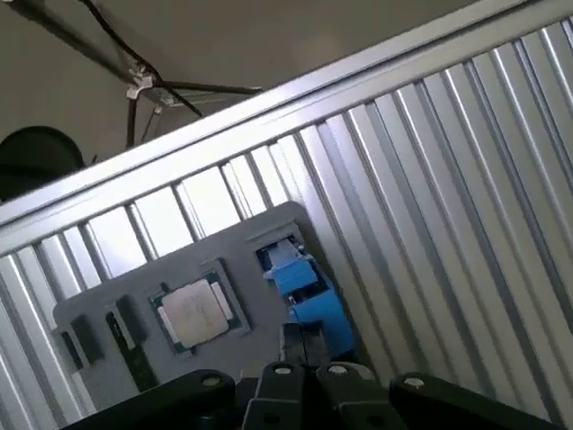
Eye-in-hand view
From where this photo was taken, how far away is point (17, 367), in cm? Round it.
33 centimetres
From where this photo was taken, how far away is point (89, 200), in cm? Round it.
33 centimetres
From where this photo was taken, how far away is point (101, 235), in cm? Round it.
33 centimetres
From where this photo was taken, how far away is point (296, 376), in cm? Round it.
11 centimetres
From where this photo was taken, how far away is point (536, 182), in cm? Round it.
35 centimetres
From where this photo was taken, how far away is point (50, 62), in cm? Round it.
108 centimetres
